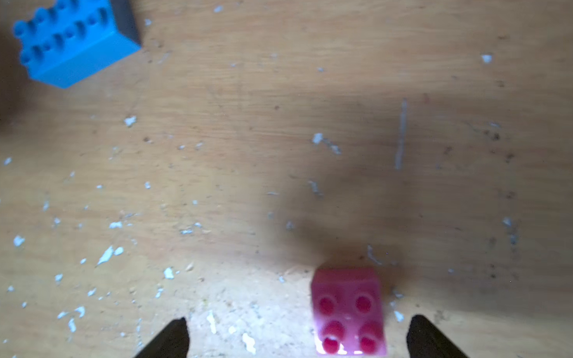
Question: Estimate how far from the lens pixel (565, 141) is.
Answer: 11.6cm

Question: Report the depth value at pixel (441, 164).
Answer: 12.6cm

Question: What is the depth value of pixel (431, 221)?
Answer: 12.7cm

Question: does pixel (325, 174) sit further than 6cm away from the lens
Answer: Yes

